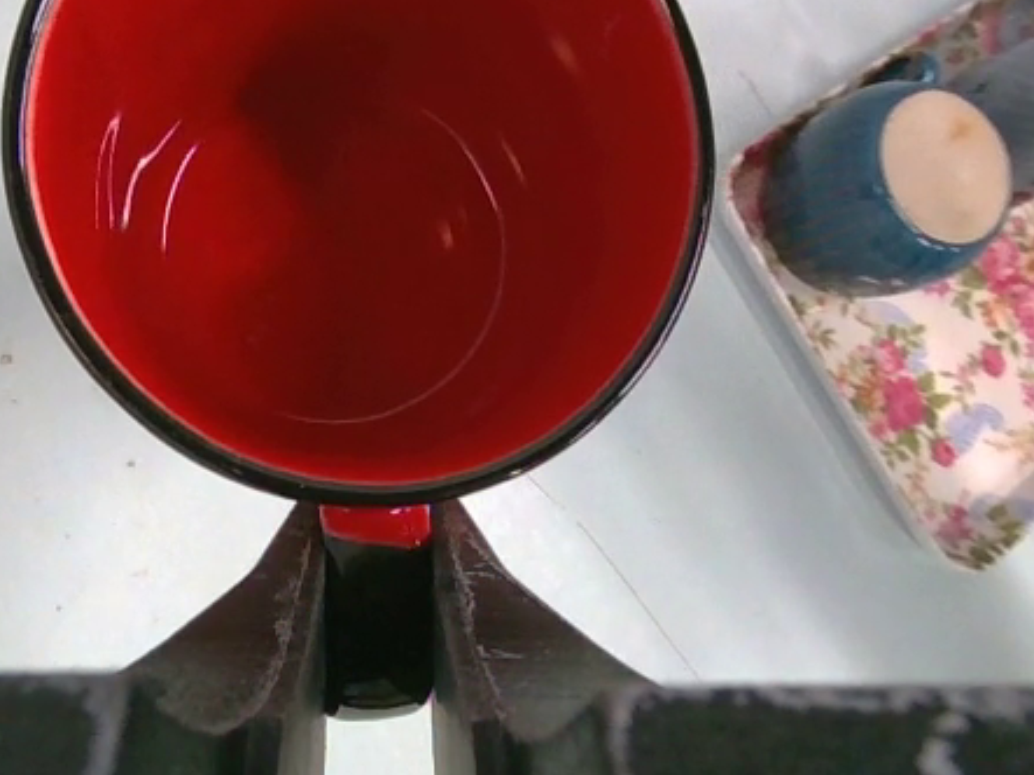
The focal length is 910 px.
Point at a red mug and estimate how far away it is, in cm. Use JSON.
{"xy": [355, 124], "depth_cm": 16.3}
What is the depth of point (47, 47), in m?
0.105
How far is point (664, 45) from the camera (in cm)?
11.8
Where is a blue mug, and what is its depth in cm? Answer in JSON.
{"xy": [890, 190], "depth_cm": 34.6}
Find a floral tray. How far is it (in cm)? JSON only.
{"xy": [983, 388], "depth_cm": 42.4}
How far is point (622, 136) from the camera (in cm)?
13.1
